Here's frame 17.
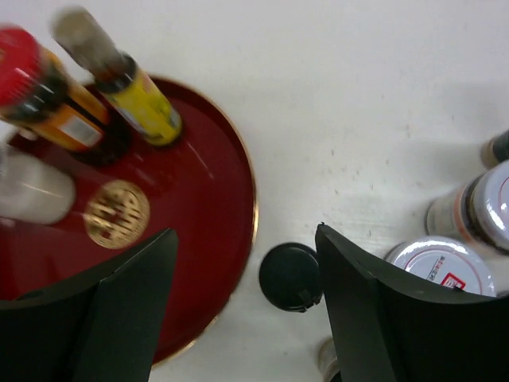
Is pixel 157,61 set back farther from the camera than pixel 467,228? yes
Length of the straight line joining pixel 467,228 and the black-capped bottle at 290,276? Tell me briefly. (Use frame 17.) Straight line: 0.131 meters.
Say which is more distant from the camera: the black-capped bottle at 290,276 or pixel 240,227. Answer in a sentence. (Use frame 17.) My answer is pixel 240,227.
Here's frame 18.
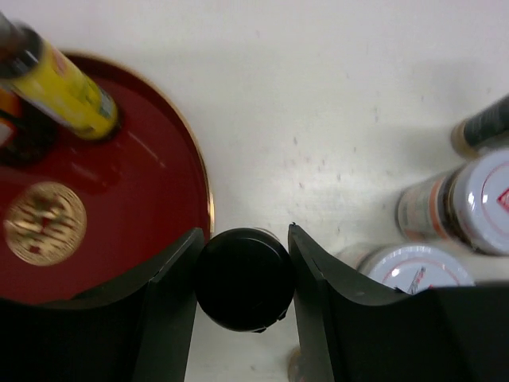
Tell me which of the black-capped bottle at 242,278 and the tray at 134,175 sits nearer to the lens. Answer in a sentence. The nearer one is the black-capped bottle.
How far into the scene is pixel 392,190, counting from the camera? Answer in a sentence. The depth is 0.269 meters.
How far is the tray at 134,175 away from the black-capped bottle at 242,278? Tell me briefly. Roughly 0.191 meters in a straight line.
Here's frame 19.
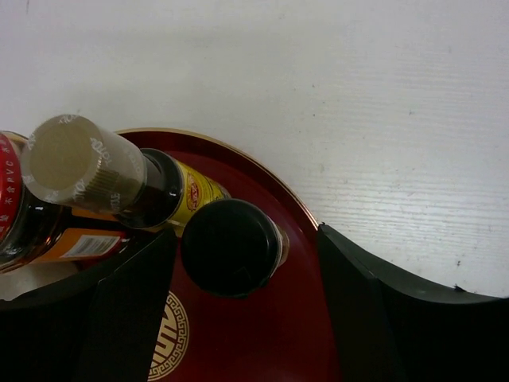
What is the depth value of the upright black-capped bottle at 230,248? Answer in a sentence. It's roughly 0.125 meters from the lens.
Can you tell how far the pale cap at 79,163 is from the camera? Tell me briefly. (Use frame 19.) 0.090 meters.
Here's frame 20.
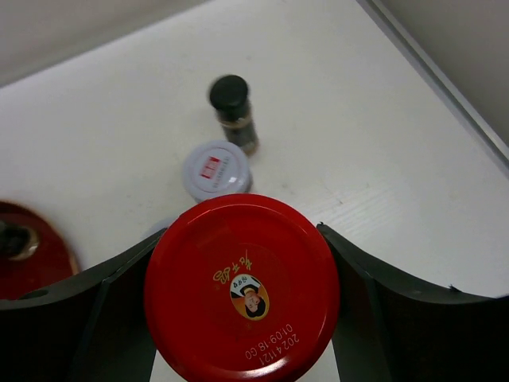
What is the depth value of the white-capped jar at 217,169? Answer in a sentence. The camera is 0.280 meters from the white-capped jar at 217,169.
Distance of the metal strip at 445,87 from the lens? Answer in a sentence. That's 0.401 meters.
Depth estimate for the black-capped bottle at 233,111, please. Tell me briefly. 0.301 meters.
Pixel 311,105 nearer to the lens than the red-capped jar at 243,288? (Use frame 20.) no
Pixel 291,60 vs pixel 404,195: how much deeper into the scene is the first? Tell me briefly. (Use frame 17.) About 0.053 meters.
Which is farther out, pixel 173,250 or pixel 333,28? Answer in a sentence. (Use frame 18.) Pixel 333,28 is more distant.
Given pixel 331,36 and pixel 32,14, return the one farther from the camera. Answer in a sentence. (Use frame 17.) Pixel 32,14 is the farther one.
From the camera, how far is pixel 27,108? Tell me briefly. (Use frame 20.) Approximately 0.458 meters.
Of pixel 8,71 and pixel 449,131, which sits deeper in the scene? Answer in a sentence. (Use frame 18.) Pixel 449,131 is further.
